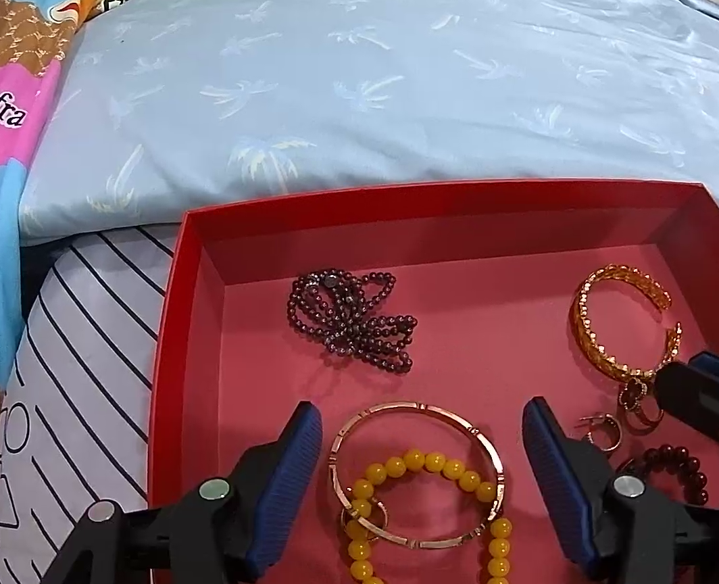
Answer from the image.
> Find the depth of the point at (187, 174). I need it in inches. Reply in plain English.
It's 7.3 in away.
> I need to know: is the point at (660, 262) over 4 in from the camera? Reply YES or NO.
YES.
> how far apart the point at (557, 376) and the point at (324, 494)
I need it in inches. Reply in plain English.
About 4.1 in apart.
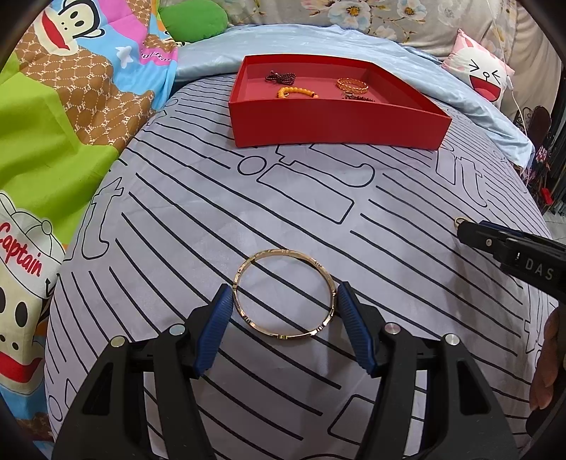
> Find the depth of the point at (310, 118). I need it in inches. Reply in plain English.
It's 6.9 in away.
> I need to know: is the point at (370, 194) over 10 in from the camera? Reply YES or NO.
NO.
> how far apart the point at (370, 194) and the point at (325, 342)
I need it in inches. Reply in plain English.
About 4.7 in apart.
